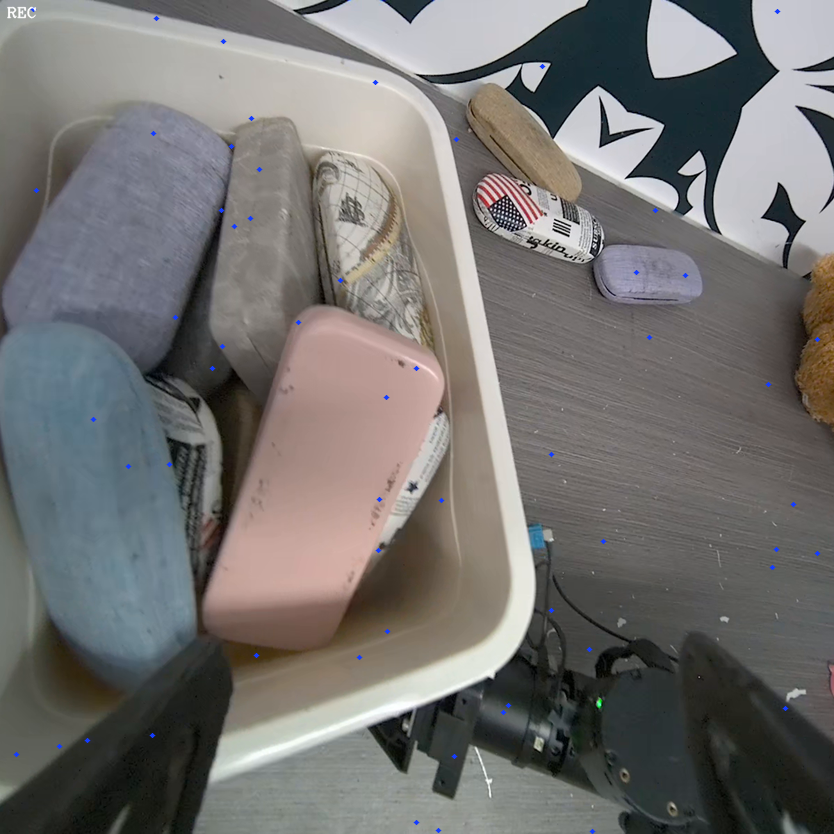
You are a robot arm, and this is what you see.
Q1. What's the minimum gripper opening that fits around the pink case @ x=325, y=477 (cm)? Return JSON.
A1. {"value_cm": 6.0}

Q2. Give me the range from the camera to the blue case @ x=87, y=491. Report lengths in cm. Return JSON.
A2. {"value_cm": 14.7}

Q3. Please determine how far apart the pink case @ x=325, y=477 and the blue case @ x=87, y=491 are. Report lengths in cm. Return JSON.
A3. {"value_cm": 7.6}

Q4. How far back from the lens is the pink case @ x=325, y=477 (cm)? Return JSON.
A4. {"value_cm": 18.5}

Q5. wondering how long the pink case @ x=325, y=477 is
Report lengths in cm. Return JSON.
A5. {"value_cm": 13.3}

